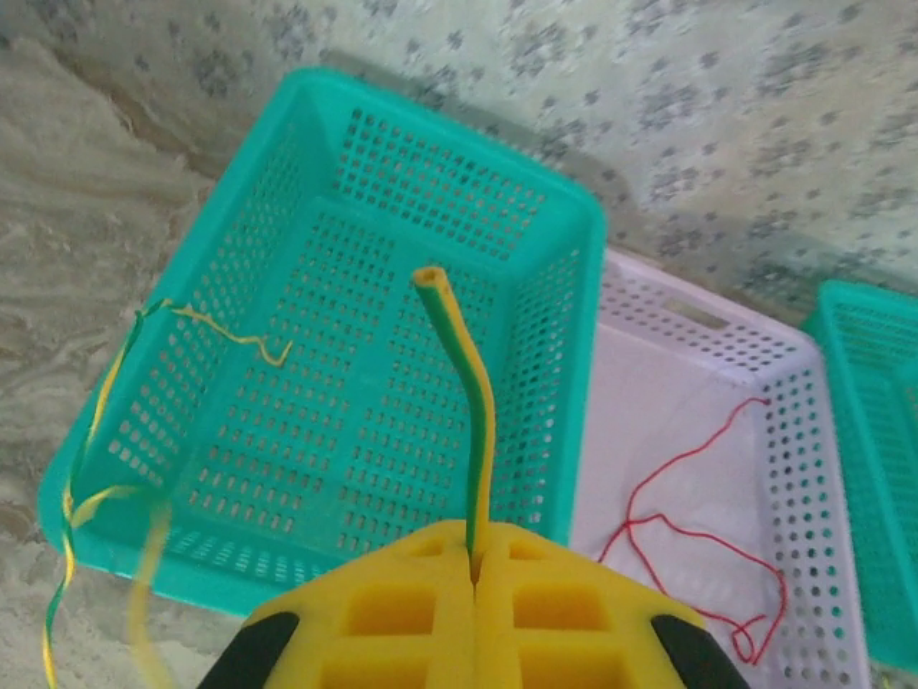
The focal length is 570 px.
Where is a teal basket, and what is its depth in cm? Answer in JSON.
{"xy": [865, 326], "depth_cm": 57.9}
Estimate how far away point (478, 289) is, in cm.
50.3
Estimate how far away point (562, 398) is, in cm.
37.4
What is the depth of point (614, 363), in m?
0.525
